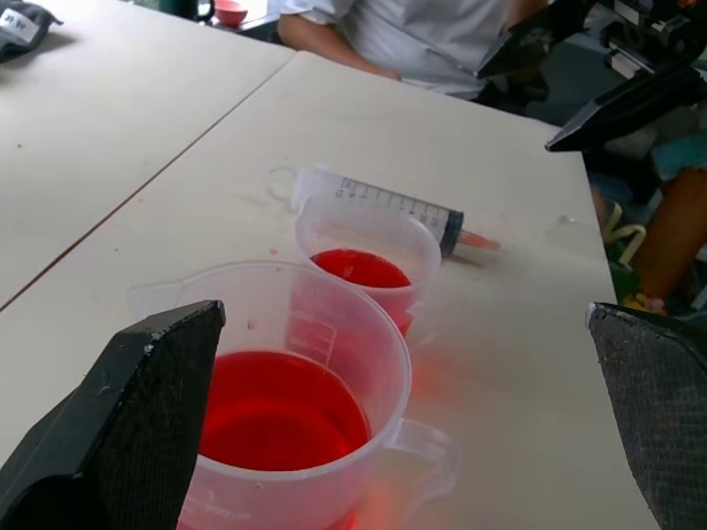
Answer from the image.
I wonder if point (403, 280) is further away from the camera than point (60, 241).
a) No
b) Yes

a

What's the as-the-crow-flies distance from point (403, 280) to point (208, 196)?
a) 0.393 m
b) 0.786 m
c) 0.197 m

c

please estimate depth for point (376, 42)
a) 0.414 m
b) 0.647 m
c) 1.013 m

c

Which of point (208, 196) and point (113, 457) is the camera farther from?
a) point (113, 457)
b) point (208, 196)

b

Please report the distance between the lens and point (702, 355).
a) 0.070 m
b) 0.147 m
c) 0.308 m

a

